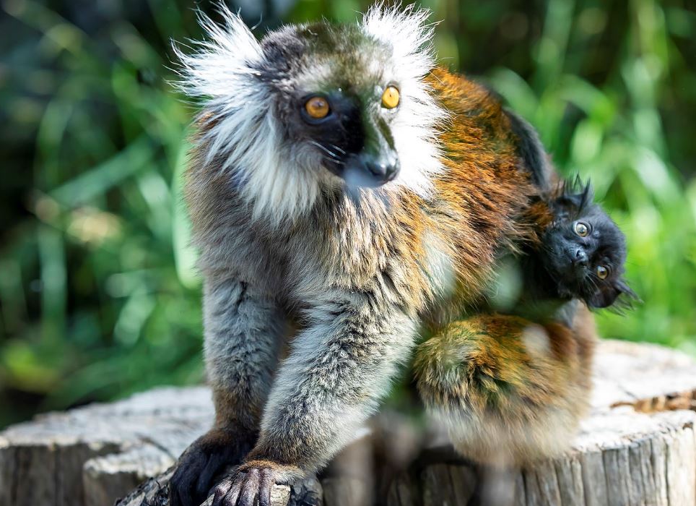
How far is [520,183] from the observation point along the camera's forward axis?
2977 mm

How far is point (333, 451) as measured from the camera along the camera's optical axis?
103 inches

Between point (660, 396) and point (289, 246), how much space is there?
71.3 inches

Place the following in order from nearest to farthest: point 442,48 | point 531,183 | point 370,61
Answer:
point 370,61
point 531,183
point 442,48

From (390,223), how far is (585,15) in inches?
183

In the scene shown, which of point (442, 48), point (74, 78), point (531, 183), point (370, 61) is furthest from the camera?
point (74, 78)

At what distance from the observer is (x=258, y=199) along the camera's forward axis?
264 centimetres

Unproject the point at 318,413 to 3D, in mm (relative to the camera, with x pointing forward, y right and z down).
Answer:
(2529, -95, 507)

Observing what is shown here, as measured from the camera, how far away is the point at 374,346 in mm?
2567

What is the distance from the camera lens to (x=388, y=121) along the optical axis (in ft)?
8.12

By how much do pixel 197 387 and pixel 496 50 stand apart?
163 inches

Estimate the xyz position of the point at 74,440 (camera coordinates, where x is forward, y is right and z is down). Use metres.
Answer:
(3.54, -1.21, 0.83)

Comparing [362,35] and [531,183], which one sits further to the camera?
[531,183]

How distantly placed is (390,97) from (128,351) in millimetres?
3888

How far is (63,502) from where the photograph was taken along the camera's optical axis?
11.7ft

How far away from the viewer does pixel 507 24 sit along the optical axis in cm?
705

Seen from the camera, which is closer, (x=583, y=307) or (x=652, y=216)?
(x=583, y=307)

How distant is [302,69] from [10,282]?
4.60m

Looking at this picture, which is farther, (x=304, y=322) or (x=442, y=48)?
(x=442, y=48)

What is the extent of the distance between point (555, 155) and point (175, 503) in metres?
3.95

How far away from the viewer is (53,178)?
19.9 feet

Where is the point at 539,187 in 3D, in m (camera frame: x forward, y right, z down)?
(3.08, 0.74, -0.25)

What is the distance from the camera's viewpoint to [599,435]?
9.90ft
